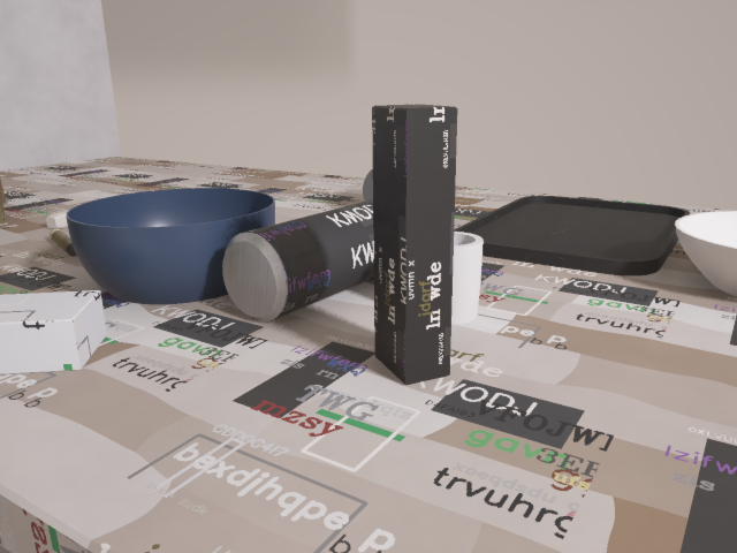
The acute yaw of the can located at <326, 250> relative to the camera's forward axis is 38 deg.
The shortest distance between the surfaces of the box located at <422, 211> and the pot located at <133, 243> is 4.7 in.
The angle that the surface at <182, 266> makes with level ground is 76 deg.
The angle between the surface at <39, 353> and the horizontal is 90 deg.
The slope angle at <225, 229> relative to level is 89 deg.
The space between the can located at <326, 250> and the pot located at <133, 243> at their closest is 0.3 in.
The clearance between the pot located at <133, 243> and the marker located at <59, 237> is 1.7 in.
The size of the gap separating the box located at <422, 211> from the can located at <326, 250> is 2.4 in.
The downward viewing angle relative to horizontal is 18 deg.
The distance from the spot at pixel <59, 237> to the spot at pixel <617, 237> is 18.6 in.
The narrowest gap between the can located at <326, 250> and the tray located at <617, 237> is 2.7 in.
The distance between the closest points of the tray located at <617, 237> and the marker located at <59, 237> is 11.5 in.
